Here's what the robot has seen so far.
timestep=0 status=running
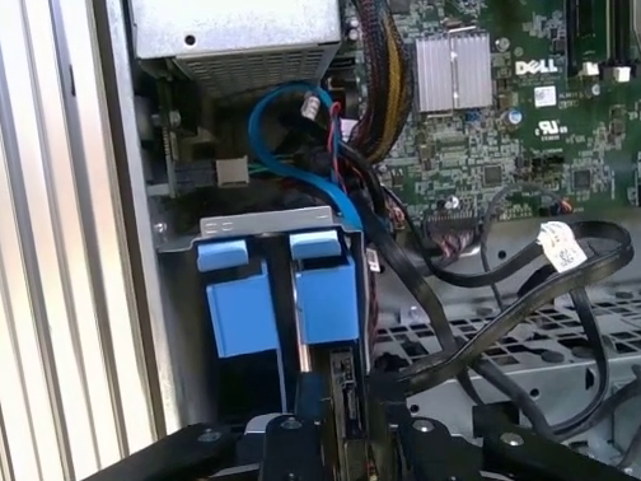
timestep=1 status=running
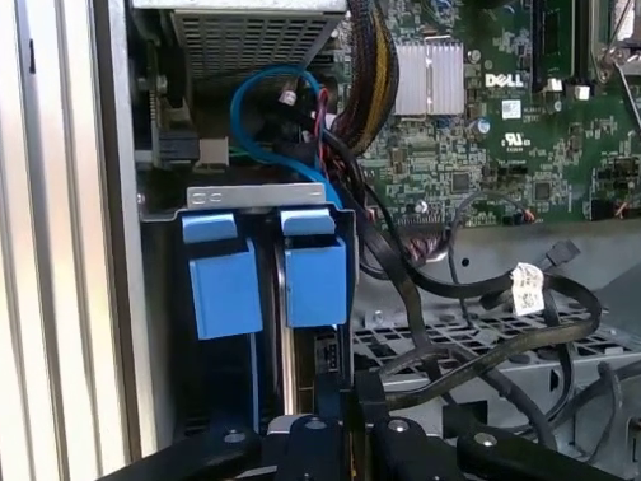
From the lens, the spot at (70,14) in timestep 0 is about 29.8 centimeters away.
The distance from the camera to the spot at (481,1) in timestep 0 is 29.5 centimeters.
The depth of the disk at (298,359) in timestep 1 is 17.3 centimeters.
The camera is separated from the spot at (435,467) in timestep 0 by 9.3 centimeters.
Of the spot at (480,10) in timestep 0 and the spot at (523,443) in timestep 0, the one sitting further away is the spot at (480,10) in timestep 0.
